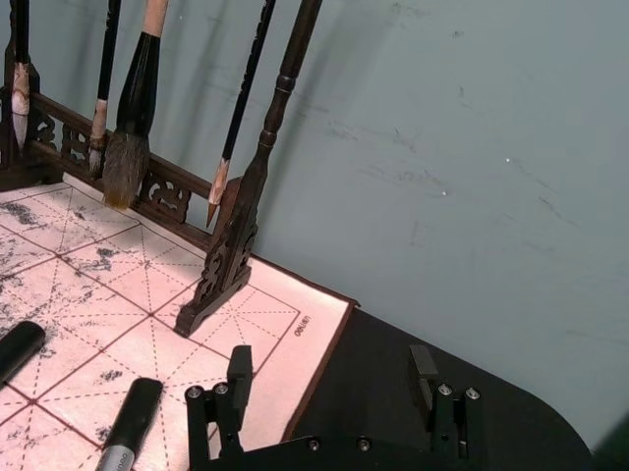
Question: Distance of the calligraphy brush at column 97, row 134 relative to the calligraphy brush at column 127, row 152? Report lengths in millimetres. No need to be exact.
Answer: Around 48 millimeters, point to point.

